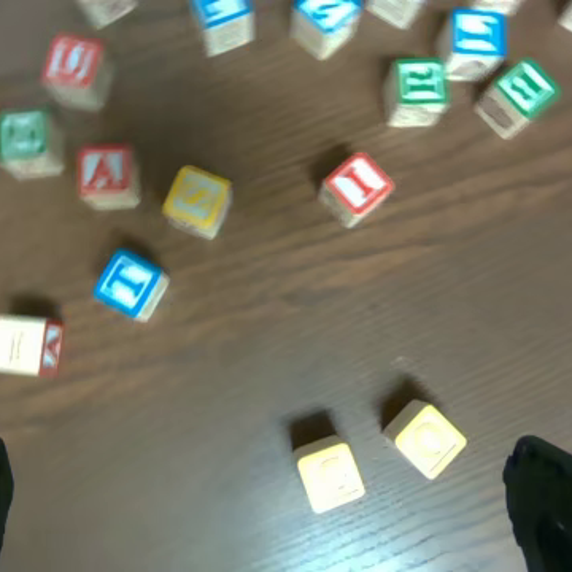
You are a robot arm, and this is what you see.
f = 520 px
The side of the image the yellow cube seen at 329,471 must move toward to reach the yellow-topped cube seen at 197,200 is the left.
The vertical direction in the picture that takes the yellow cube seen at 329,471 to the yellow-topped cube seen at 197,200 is up.
